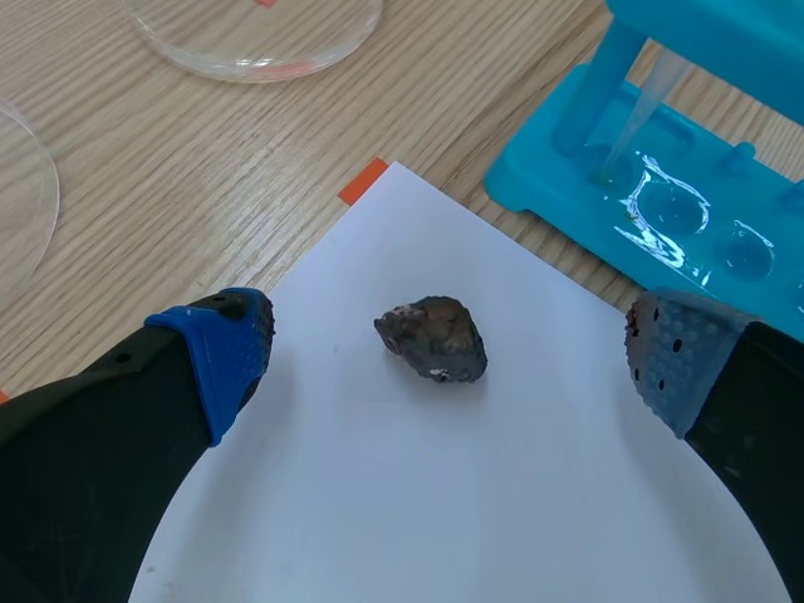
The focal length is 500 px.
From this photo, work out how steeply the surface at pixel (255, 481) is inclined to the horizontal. 0°
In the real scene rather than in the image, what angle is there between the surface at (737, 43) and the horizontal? 85°
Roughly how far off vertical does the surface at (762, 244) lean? 88°
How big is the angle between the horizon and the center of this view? 67°
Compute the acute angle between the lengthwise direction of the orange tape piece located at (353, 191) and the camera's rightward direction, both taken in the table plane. 54°
